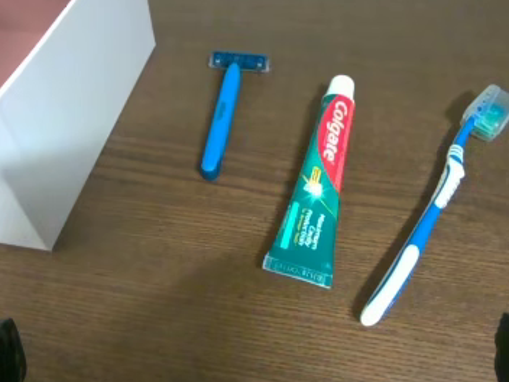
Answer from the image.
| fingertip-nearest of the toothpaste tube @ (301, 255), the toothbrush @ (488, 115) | The toothpaste tube. |
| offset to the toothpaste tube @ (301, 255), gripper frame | Right: 2.6 cm / down: 6.4 cm / forward: 12.5 cm. |
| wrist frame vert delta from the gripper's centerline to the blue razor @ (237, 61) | Up: 0.4 cm. |
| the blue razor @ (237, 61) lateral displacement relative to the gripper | Left: 0.9 cm. |
